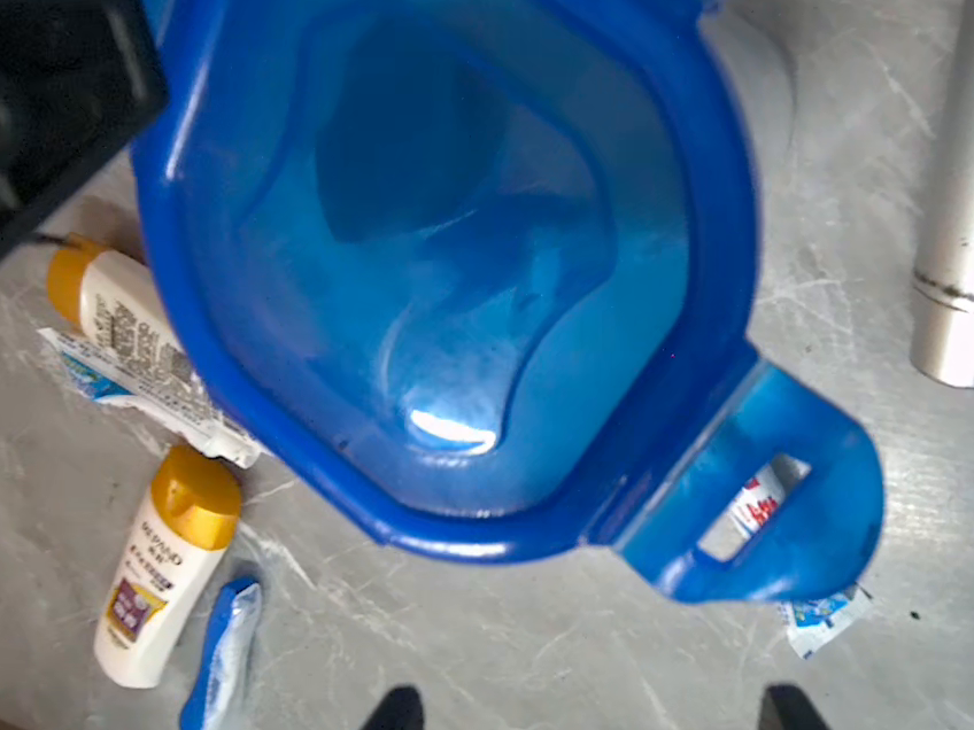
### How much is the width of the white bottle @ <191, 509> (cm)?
3.6 cm, roughly.

